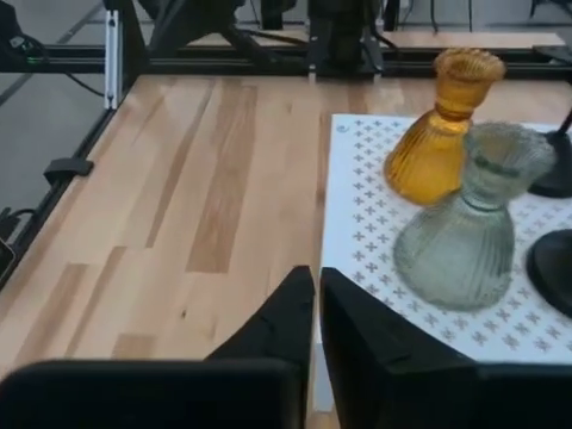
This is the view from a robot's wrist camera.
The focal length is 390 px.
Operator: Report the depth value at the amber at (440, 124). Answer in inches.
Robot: 10.3 in.
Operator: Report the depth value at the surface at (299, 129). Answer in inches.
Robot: 22.6 in.
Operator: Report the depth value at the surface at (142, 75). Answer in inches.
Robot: 27.2 in.
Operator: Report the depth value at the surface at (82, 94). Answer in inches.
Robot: 90.1 in.
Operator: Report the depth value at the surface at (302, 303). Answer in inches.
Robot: 3.1 in.
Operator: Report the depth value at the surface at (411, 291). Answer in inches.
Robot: 9.1 in.
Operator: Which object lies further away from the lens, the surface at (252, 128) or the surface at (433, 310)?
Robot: The surface at (252, 128).
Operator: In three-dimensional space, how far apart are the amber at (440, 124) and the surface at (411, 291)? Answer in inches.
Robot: 4.5 in.
